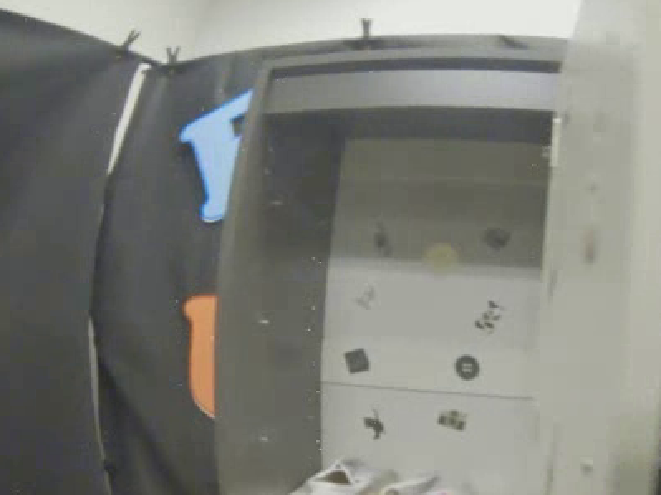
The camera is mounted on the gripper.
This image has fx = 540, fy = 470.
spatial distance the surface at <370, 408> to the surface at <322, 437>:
10.4 centimeters
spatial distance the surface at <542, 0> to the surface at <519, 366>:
101.9 centimeters
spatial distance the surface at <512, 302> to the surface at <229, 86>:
97.5 centimeters
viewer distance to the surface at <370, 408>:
82.6 centimeters
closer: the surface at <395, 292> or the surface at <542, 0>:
the surface at <395, 292>
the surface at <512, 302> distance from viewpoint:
78.5 centimeters
